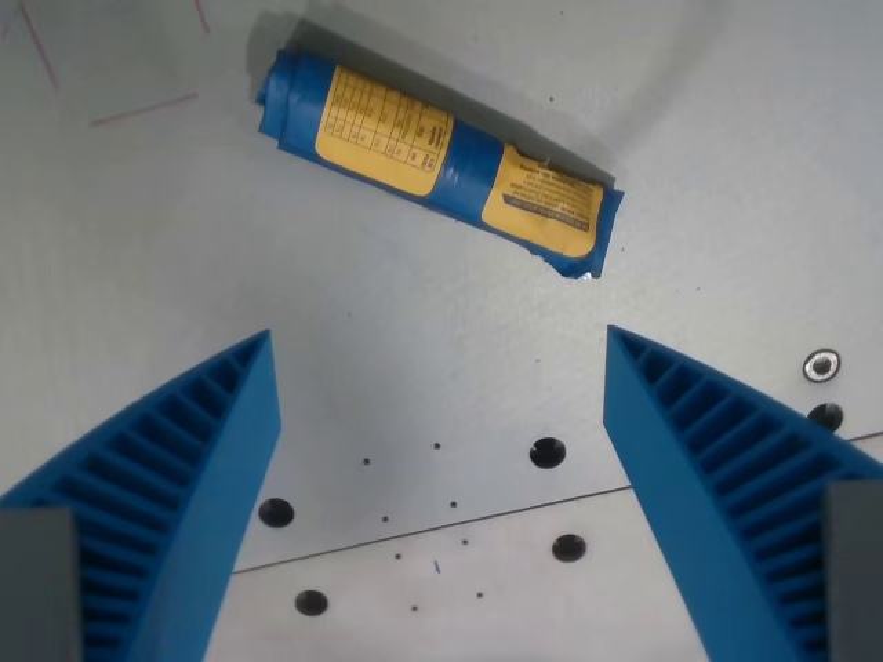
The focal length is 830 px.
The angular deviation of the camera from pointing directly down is 24°.
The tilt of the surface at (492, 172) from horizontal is 14°.
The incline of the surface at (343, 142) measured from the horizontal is 17°.
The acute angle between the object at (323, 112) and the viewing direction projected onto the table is 62°.
